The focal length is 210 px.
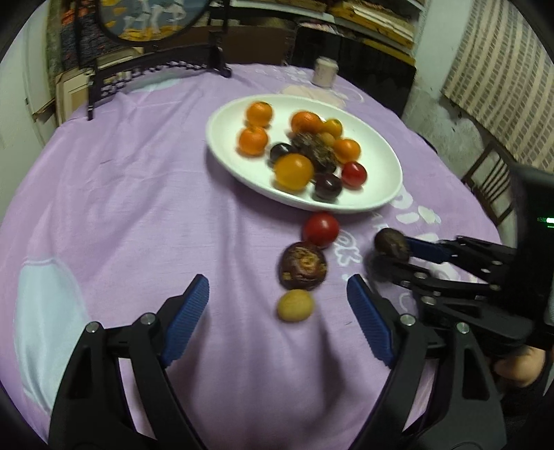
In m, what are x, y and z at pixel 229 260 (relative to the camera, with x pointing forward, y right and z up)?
(0.162, -0.037, -0.032)

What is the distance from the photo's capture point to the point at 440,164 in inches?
13.74

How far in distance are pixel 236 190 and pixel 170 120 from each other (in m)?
0.188

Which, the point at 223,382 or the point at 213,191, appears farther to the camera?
the point at 213,191

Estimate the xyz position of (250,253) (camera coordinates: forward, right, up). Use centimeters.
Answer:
(17.1, -2.1, -2.8)

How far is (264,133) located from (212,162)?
0.068 m

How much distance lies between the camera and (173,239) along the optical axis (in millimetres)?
164

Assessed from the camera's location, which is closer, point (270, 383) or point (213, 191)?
point (270, 383)

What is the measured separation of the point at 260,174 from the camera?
0.224 m

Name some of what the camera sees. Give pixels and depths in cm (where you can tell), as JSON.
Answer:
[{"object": "yellow fruit", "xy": [295, 305], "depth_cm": 13.5}, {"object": "wooden chair", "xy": [491, 187]}]

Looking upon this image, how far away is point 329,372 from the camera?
4.70 inches

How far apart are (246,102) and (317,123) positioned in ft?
0.377

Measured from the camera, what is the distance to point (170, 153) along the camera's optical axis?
231mm

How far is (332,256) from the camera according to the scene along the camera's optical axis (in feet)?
0.610

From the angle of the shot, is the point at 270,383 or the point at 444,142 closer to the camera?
the point at 270,383

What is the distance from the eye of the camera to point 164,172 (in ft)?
0.689

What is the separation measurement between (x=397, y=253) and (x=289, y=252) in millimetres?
90

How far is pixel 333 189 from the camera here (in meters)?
0.202
